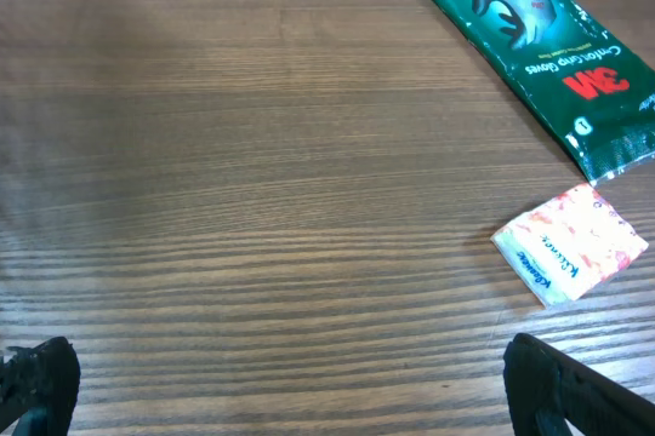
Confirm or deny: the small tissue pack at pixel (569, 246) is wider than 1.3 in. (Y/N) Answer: Y
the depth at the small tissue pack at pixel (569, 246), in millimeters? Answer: 233
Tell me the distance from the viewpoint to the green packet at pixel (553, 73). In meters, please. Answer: 0.335
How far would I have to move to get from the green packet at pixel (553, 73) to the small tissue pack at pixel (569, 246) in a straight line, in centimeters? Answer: 18.4
